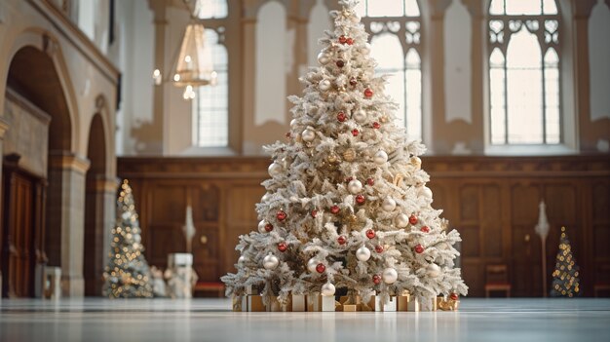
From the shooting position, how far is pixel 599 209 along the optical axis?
24.0m

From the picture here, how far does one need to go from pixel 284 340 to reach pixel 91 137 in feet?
60.8

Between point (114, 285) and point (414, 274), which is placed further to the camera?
point (114, 285)

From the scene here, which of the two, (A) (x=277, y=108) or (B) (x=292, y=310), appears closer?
(B) (x=292, y=310)

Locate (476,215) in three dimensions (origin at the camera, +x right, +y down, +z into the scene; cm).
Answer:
(376, 99, 2398)

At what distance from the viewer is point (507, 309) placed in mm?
10758

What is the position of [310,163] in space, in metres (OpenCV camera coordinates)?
(0.05, -0.07, 10.18)

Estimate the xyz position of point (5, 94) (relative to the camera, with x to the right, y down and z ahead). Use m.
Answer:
(-4.66, -1.20, 16.97)

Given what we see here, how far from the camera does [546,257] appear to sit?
2383 cm

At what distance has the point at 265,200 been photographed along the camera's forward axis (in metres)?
10.3

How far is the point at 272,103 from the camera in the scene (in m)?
24.5

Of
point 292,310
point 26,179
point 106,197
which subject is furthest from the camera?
point 106,197

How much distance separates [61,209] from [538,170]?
10.4m

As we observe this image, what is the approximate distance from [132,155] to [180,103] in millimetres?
1689

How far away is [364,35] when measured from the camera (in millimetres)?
10789

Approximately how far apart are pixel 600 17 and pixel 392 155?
15.7m

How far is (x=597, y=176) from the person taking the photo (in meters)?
23.8

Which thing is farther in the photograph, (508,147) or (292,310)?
(508,147)

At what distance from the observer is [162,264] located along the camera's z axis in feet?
79.7

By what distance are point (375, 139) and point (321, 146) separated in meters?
0.55

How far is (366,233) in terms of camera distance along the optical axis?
9.76m

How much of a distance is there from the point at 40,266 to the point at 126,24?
24.3ft

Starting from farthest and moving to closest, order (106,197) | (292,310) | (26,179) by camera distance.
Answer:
(106,197), (26,179), (292,310)
